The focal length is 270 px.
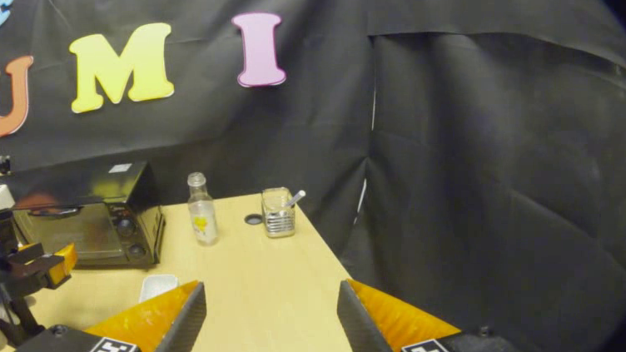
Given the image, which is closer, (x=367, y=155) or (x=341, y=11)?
(x=341, y=11)

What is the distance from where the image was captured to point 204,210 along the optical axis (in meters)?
0.542

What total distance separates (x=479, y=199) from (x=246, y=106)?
776mm

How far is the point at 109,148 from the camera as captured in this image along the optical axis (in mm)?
657

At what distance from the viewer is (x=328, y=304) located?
1.414 ft

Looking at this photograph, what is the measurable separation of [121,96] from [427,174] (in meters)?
1.021

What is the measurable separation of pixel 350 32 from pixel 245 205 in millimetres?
779

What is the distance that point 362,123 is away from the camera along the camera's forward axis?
3.231 ft

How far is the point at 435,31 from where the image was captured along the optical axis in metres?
0.617

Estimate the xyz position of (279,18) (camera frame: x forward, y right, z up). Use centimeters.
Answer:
(71.1, -8.3, 58.0)

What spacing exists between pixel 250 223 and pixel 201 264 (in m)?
0.201

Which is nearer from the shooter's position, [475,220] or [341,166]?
[475,220]

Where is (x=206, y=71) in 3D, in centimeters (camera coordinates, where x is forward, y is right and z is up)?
(70.8, -31.2, 36.9)

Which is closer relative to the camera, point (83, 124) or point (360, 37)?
point (83, 124)

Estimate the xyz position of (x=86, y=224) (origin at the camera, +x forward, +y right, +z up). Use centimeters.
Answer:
(37.5, -44.4, -10.8)

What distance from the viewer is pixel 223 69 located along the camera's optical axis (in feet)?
2.377

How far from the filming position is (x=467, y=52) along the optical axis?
562 millimetres

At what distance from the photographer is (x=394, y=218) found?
3.274 ft

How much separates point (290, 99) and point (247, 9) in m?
0.382

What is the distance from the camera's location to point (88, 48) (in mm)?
508

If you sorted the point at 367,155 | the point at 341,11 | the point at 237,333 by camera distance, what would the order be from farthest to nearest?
the point at 367,155
the point at 341,11
the point at 237,333

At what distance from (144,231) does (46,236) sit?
265 millimetres

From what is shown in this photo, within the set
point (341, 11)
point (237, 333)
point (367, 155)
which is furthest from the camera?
point (367, 155)
